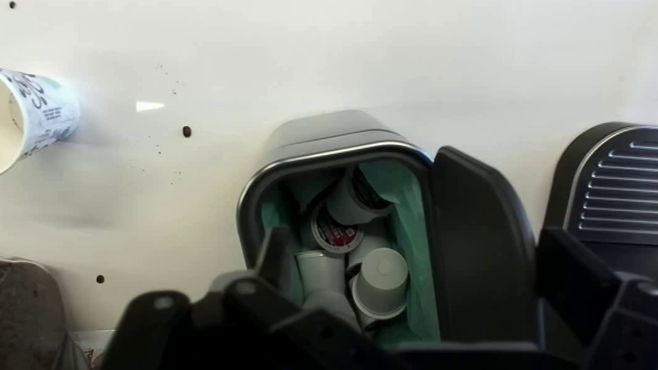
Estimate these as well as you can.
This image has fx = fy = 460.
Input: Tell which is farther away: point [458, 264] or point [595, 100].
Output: Point [595, 100].
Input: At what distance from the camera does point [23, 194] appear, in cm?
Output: Roughly 45.8 cm.
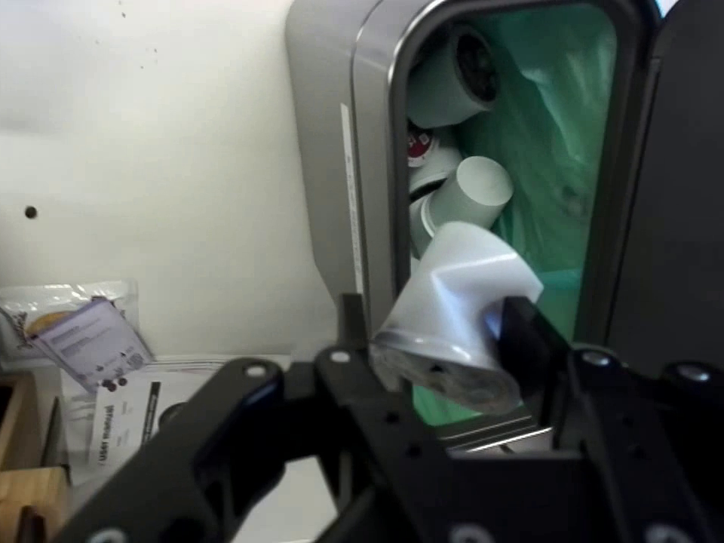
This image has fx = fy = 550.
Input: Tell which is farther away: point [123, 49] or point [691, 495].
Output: Point [123, 49].
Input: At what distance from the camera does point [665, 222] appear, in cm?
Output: Roughly 25.1 cm.
